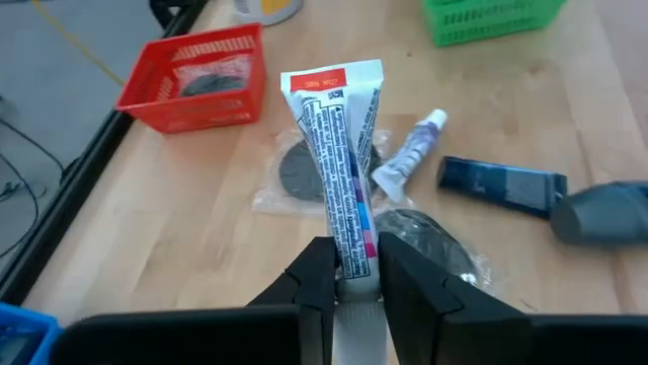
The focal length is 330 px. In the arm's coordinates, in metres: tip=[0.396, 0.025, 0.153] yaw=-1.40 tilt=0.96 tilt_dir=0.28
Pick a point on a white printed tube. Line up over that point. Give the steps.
White printed tube: at (339, 163)
Going straight down, the gripper lands at: (357, 243)
Error right in the picture ≈ -0.002 m
Error up in the picture ≈ 0.013 m
Picture right, in the arm's axes = (cos(yaw), sin(yaw)) = (cos(-1.40), sin(-1.40)) = (0.170, -0.985)
Picture up, in the arm's axes = (-sin(yaw), cos(yaw)) = (0.985, 0.170)
Move = error right * picture right + error up * picture up = -0.002 * (0.170, -0.985) + 0.013 * (0.985, 0.170) = (0.012, 0.004) m
Goal = tip + move = (0.396, 0.025) + (0.012, 0.004) = (0.408, 0.029) m
Distance to move = sqrt(0.012^2 + 0.004^2) = 0.013 m
Lined up already (within 0.02 m)? 0.013 < 0.02, so yes
